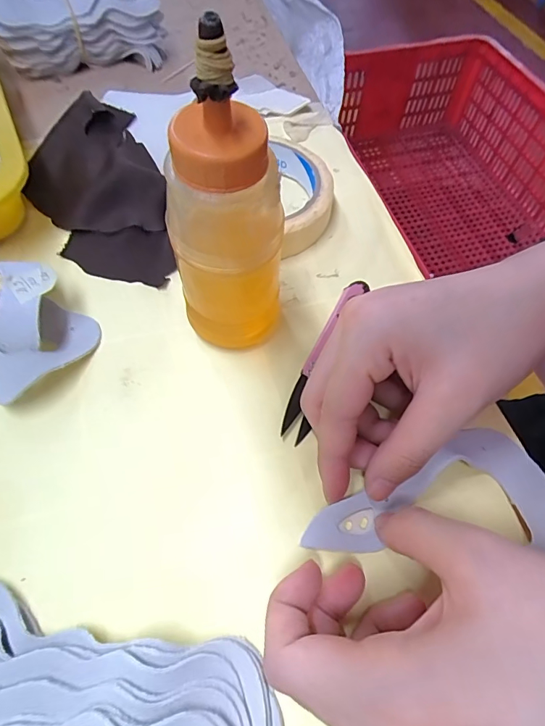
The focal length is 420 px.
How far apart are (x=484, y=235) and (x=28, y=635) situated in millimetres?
912

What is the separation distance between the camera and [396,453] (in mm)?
177

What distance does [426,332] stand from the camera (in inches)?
6.61

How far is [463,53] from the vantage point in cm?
87.8

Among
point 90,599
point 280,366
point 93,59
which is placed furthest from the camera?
point 93,59

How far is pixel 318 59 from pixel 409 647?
0.743 meters

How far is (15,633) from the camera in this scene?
160 millimetres

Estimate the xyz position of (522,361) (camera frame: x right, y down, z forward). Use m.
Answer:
(0.097, -0.001, 0.165)

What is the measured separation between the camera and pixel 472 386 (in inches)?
6.48

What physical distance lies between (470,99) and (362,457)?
1.046m

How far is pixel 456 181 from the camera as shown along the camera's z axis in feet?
2.976

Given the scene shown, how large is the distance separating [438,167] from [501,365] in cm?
92.5

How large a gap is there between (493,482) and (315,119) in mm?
294

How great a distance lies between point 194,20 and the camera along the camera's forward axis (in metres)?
0.406

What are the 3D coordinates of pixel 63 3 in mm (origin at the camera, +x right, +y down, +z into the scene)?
(-169, -290, 342)

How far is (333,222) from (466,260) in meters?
0.614

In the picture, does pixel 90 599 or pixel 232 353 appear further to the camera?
pixel 232 353

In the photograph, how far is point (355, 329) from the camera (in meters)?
0.172

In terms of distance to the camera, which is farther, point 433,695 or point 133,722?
point 133,722

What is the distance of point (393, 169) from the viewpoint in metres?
0.932

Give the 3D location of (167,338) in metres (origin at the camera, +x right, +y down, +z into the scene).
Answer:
(-0.058, -0.014, 0.237)

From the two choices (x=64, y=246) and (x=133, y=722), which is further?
(x=64, y=246)

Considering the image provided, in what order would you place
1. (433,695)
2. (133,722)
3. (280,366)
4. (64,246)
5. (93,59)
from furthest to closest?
(93,59) > (64,246) > (280,366) > (133,722) > (433,695)
